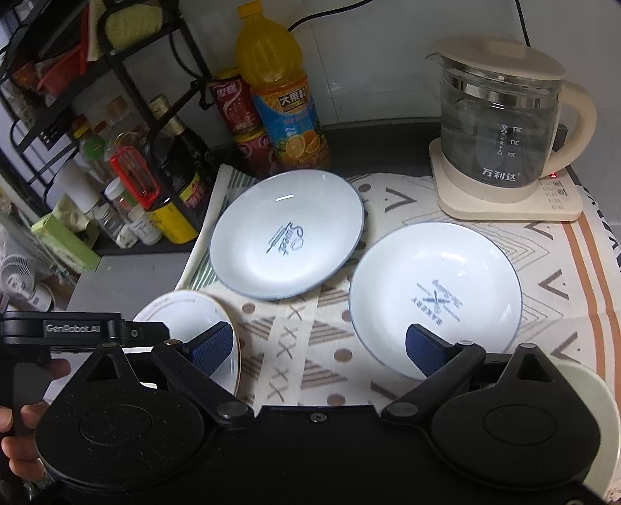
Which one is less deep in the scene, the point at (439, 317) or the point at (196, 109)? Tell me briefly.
The point at (439, 317) is nearer.
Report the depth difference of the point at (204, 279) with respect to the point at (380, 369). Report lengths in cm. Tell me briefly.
The point at (204, 279) is farther by 12.2 cm.
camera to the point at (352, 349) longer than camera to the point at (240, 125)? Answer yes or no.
no
